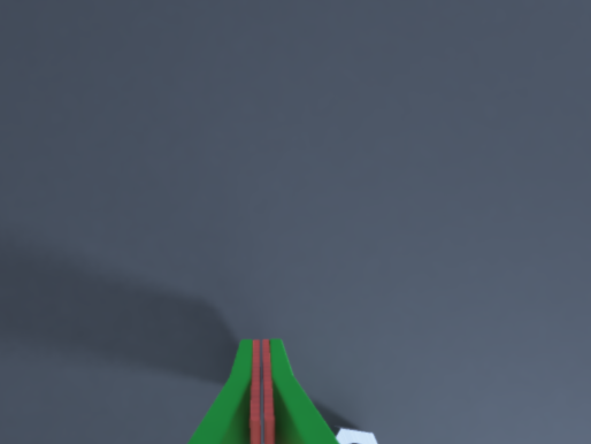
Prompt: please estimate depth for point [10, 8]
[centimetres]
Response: 17.6 cm.

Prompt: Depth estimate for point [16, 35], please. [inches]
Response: 6.7 in.

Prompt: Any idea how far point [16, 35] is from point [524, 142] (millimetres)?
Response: 287 mm.

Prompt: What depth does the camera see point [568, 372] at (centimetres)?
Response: 15.4 cm.

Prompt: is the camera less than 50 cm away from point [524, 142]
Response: Yes.

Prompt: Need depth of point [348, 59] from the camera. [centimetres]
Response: 21.2 cm.

